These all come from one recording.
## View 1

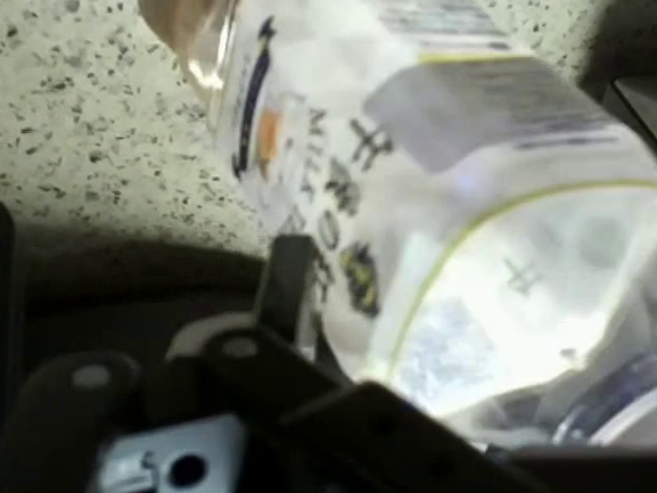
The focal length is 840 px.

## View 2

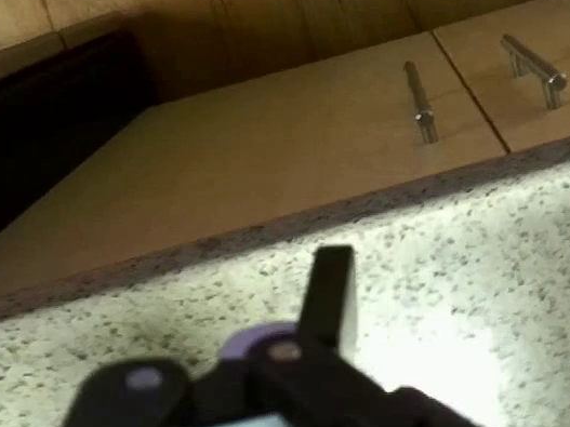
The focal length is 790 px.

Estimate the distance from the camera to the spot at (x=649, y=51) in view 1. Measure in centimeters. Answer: 32.2 centimetres
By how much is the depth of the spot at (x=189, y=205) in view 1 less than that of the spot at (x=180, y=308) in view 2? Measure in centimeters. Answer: 5.3 centimetres
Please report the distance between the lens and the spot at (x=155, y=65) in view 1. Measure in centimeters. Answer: 28.7 centimetres
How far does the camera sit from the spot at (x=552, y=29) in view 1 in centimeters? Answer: 30.5 centimetres
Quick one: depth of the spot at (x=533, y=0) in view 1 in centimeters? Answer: 29.5 centimetres
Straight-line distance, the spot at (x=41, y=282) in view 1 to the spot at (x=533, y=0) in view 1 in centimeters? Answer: 22.2 centimetres
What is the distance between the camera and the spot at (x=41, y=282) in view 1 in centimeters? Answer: 34.7 centimetres
